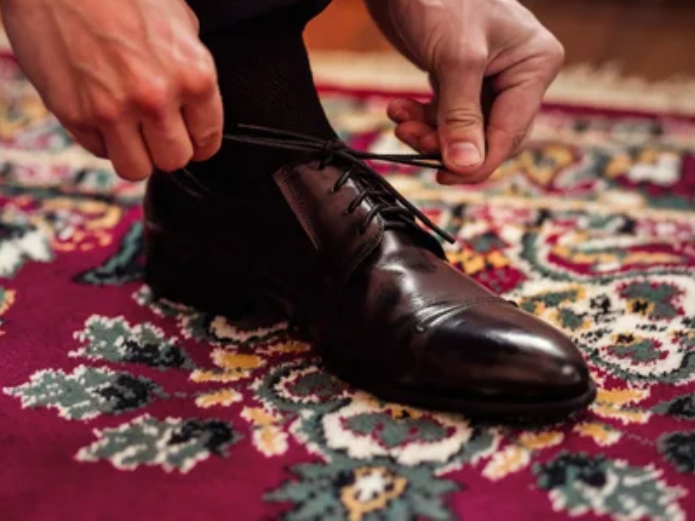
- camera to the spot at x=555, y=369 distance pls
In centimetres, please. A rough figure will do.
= 91
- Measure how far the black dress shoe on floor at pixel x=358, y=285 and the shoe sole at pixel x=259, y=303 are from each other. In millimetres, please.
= 94
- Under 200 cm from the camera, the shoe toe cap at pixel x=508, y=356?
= Yep
